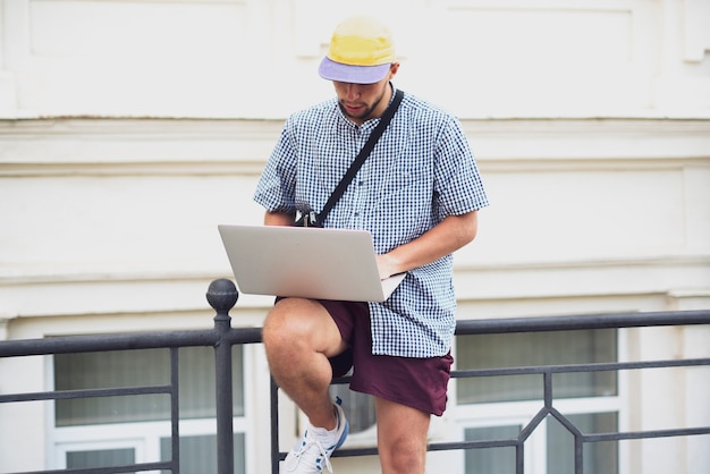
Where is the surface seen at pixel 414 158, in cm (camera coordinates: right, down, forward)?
(17, -22, 559)

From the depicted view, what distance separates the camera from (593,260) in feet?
35.0

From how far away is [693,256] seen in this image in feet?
35.7

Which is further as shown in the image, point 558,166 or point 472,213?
point 558,166

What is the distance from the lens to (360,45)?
211 inches

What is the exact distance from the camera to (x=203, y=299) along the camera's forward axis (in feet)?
32.9

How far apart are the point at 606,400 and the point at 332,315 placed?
6.15 metres

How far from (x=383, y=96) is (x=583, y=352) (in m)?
6.28

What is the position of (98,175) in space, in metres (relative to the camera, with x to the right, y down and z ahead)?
(-1.28, -0.31, 9.80)

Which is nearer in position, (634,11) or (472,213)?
(472,213)

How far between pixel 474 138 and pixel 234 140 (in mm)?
1303

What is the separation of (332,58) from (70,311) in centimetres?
472

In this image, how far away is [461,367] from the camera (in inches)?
444

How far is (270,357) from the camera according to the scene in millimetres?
5289

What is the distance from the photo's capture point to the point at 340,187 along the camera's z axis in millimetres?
5652

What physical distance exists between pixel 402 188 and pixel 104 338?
0.99 metres

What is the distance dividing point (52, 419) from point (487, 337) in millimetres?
2601

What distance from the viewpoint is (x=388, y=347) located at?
5.52 m

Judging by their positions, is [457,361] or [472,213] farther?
[457,361]

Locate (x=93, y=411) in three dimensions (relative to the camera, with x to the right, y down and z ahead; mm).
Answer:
(-1400, 932, 10516)

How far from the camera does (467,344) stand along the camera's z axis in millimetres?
11250
